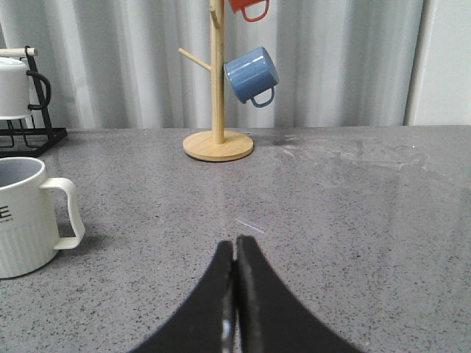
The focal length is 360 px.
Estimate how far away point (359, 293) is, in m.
0.320
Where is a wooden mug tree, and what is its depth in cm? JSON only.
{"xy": [218, 143], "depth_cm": 63.7}
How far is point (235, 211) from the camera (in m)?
0.452
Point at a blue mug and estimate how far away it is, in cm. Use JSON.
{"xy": [250, 75], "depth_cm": 55.2}
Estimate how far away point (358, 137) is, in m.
0.689
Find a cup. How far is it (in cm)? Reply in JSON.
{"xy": [26, 217], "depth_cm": 33.4}
